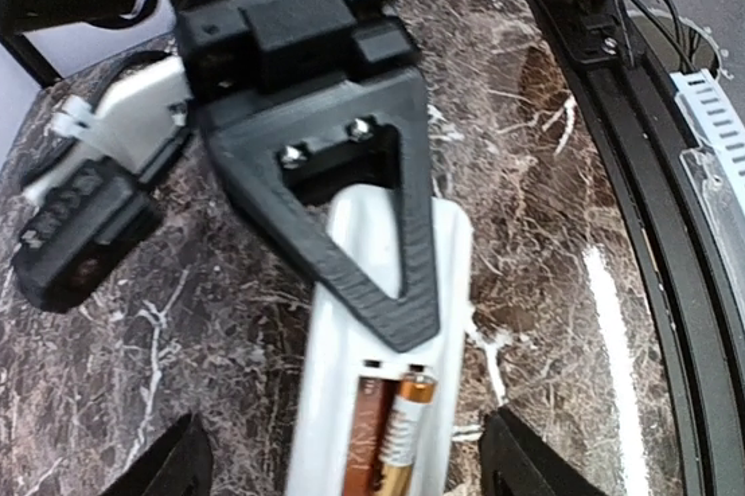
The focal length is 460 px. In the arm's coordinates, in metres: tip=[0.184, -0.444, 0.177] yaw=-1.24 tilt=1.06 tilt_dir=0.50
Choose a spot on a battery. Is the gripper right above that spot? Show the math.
Battery: at (417, 387)
Going straight down, the gripper lands at: (380, 443)
Error right in the image ≈ 0.013 m
Error up in the image ≈ 0.014 m
Image right, in the arm's axes = (cos(yaw), sin(yaw)) = (cos(-1.24), sin(-1.24)) = (0.325, -0.946)
Image up, in the arm's axes = (-sin(yaw), cos(yaw)) = (0.946, 0.325)
Move = error right × image right + error up × image up = 0.013 × (0.325, -0.946) + 0.014 × (0.946, 0.325) = (0.017, -0.008) m
Target = tip + move = (0.184, -0.444) + (0.017, -0.008) = (0.201, -0.452) m
Distance to move = √(0.017² + (-0.008)²) = 0.019 m
Lined up (within 0.02 m)? 0.019 < 0.02, so yes
